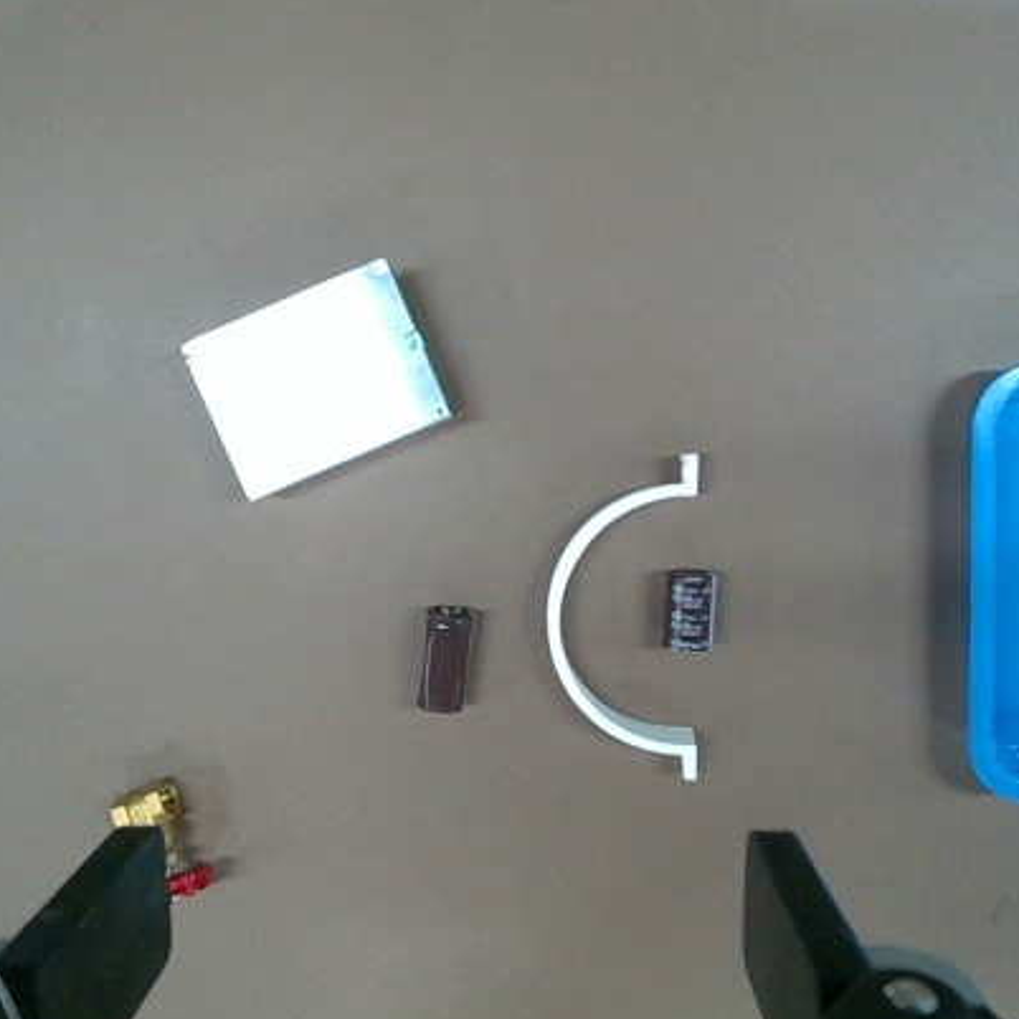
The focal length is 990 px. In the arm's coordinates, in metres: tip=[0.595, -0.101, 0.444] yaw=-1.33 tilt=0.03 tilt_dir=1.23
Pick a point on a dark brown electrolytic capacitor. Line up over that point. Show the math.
Dark brown electrolytic capacitor: at (449, 627)
Spot straight below the gripper: (520, 560)
Offset right in the image ≈ -0.043 m
Offset up in the image ≈ -0.038 m
Image right, in the arm's axes = (cos(yaw), sin(yaw)) = (cos(-1.33), sin(-1.33)) = (0.238, -0.971)
Image up, in the arm's axes = (-sin(yaw), cos(yaw)) = (0.971, 0.238)
Move = offset right × image right + offset up × image up = -0.043 × (0.238, -0.971) + (-0.038) × (0.971, 0.238) = (-0.047, 0.033) m
Target = tip + move = (0.595, -0.101) + (-0.047, 0.033) = (0.548, -0.068) m
Length of the move = √((-0.047)² + 0.033²) = 0.057 m
Already lined up (within 0.02 m)? 0.057 ≥ 0.02, so no
